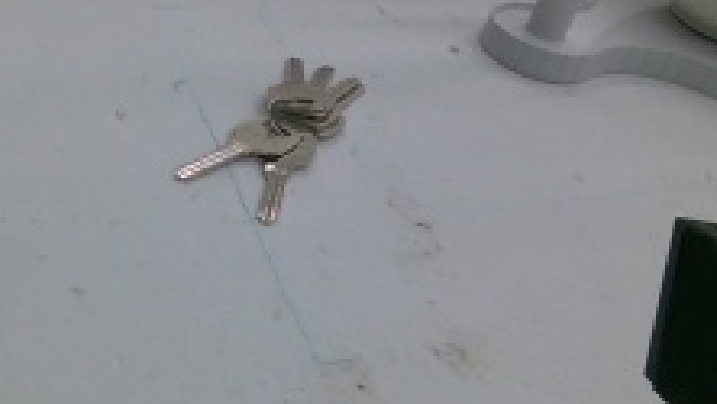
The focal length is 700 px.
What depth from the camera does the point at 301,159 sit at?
10.42 inches

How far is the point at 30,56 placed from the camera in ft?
0.896

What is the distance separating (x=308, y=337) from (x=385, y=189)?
0.261 feet

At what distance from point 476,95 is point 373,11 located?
83 millimetres

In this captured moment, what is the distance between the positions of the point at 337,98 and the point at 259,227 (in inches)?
3.54

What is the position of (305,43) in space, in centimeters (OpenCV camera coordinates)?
(-2.7, -7.6, 33.7)

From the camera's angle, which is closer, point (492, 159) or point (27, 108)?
point (27, 108)

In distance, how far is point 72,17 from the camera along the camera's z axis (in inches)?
11.98

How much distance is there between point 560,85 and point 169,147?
205 mm

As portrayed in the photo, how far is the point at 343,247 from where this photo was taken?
0.236 metres

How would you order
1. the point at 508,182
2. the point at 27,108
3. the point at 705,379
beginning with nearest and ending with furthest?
1. the point at 705,379
2. the point at 27,108
3. the point at 508,182

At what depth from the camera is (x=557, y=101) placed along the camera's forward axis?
350 millimetres

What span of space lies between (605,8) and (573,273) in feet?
0.719

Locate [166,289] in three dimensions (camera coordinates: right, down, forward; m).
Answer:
(-0.057, 0.026, 0.203)

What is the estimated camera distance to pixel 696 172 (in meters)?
0.329

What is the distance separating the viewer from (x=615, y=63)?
38.3 cm

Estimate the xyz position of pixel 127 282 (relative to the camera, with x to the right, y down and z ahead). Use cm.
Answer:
(-6.8, 2.4, 20.0)

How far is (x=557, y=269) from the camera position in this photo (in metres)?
0.255

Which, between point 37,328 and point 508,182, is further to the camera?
point 508,182

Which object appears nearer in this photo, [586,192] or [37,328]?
[37,328]

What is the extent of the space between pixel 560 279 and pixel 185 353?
0.435 ft

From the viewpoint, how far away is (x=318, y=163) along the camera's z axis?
26.8cm

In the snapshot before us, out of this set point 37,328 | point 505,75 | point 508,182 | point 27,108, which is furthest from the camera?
point 505,75
